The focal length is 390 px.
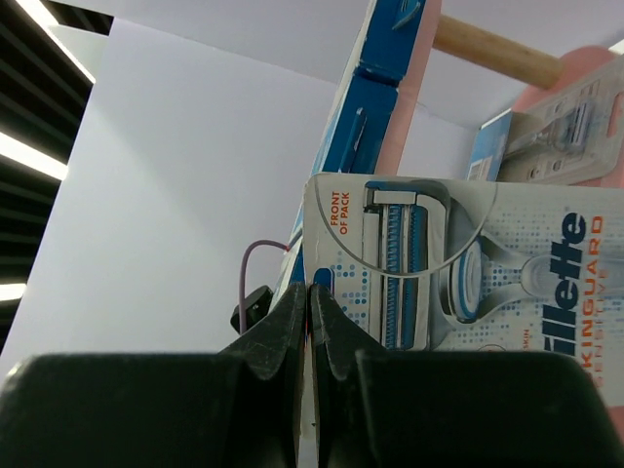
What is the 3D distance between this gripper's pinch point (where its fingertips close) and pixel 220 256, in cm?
77.0

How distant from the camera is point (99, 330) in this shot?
0.848 metres

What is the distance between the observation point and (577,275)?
15.0 centimetres

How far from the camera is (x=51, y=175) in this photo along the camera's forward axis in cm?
271.0

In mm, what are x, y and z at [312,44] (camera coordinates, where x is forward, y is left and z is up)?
(806, -5, 398)

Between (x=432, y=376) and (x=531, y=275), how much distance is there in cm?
13.9

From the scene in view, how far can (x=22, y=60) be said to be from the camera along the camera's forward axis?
2258 mm

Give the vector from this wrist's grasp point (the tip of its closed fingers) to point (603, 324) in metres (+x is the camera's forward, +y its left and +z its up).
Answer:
(0.002, -0.120, -0.018)

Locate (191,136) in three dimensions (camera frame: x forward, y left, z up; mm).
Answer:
(898, 278, 227)

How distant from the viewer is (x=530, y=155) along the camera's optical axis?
0.366m

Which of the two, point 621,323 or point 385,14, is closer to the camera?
point 621,323

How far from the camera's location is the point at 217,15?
79.6cm

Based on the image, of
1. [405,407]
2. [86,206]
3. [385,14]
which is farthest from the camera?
[86,206]

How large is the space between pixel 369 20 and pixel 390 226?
0.586ft

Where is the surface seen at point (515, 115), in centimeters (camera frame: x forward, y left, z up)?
(38.8, -20.9, 12.0)

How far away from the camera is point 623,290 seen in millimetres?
151

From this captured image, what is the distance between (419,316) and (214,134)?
84.7 cm

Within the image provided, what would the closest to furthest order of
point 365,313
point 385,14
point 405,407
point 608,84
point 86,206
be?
point 405,407 < point 365,313 < point 385,14 < point 608,84 < point 86,206

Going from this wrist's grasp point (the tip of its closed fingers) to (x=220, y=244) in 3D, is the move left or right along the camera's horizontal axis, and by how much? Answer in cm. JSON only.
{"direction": "left", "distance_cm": 20.4}

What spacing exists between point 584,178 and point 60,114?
3164 millimetres

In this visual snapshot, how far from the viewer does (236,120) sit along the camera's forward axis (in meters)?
0.913

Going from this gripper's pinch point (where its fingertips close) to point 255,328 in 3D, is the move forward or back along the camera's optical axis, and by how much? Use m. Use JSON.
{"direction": "back", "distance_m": 0.057}

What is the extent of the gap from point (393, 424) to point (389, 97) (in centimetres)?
25.2

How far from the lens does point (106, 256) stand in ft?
2.808

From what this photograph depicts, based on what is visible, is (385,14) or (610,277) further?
(385,14)

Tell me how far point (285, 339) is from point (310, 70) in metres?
0.924

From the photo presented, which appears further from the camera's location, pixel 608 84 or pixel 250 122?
pixel 250 122
